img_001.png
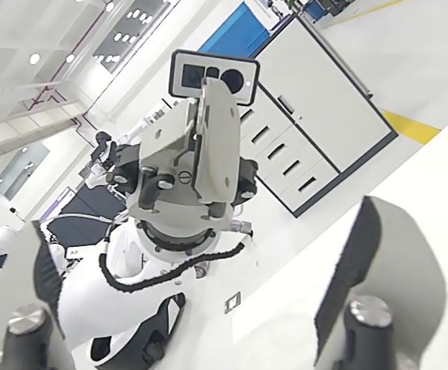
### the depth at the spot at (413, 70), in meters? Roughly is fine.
2.8

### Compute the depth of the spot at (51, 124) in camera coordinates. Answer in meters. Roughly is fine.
5.5

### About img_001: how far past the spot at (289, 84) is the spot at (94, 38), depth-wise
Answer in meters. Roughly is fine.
3.6

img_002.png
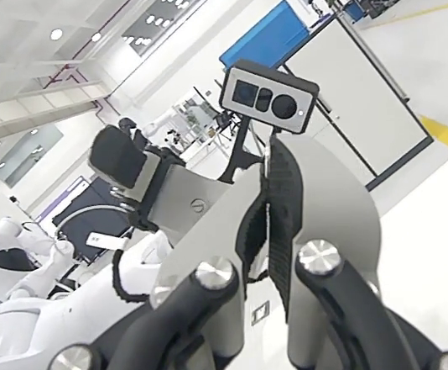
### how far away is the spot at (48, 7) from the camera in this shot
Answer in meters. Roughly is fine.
5.2

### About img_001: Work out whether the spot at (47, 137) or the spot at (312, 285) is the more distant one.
spot at (47, 137)

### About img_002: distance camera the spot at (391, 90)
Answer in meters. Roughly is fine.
2.0

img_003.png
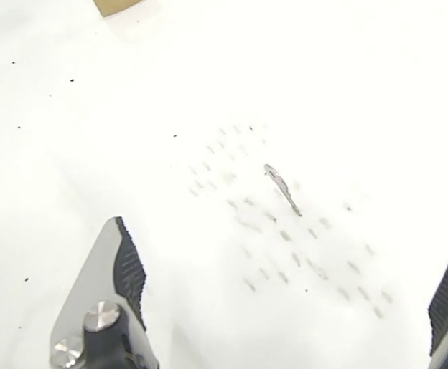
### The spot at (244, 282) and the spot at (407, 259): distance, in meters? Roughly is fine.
0.1

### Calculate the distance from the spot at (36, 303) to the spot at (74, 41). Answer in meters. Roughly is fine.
0.2

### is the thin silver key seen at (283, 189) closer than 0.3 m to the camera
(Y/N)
Y.

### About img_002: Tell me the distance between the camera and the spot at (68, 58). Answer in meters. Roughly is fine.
6.3

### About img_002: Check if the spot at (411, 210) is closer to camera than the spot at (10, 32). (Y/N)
Y.

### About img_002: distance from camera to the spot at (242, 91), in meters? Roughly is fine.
0.3

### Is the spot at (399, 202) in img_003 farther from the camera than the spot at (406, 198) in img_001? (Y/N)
N.

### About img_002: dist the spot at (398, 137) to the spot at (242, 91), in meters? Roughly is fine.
2.1

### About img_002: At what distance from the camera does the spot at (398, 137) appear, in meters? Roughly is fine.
2.1

